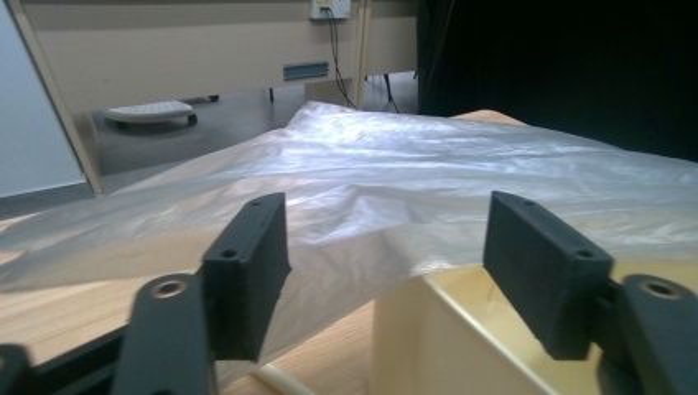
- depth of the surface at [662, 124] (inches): 35.3
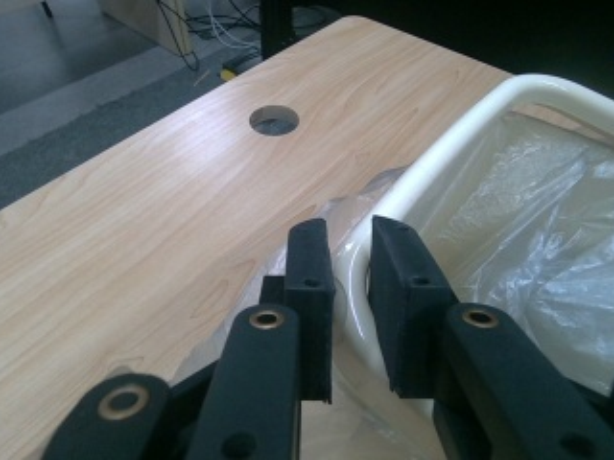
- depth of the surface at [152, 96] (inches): 55.0
